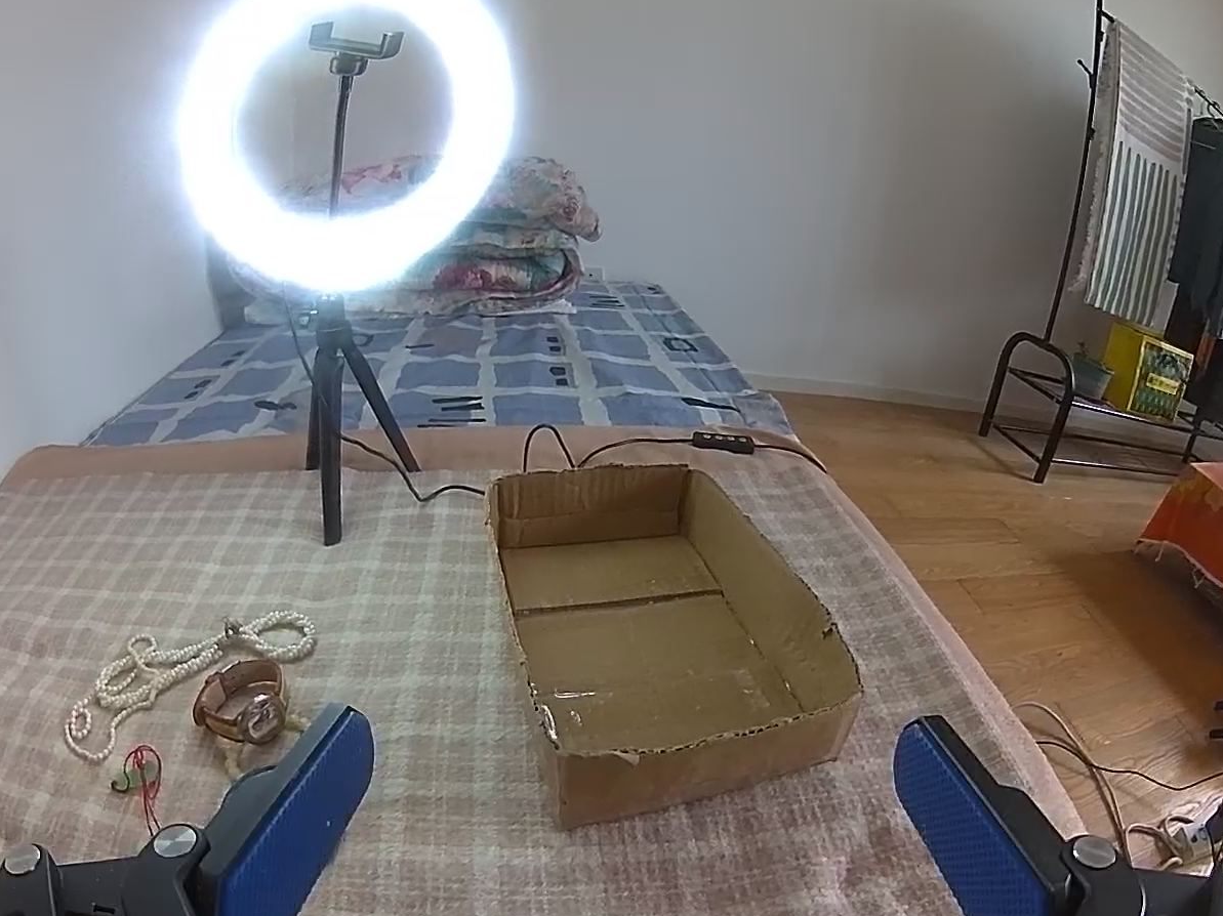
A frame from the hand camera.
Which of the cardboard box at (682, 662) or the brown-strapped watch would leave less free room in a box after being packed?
the cardboard box

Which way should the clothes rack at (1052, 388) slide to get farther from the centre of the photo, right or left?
right

